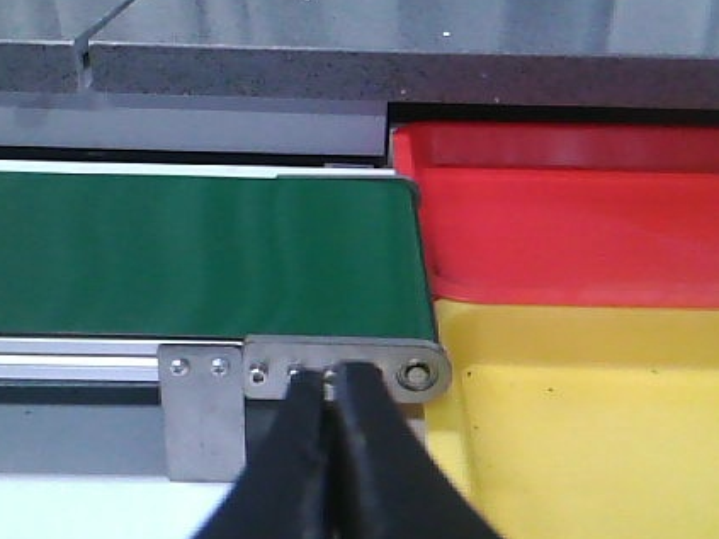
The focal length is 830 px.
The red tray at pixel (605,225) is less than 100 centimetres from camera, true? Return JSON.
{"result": true}
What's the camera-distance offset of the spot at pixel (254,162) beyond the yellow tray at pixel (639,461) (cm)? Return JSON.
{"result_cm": 28.3}
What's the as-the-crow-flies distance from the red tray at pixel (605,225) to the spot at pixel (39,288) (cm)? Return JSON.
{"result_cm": 36.7}
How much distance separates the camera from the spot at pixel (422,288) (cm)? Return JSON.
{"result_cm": 36.5}
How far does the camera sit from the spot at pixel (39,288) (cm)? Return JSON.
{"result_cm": 35.4}
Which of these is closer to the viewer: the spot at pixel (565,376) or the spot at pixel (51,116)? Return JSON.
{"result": "spot at pixel (565,376)"}
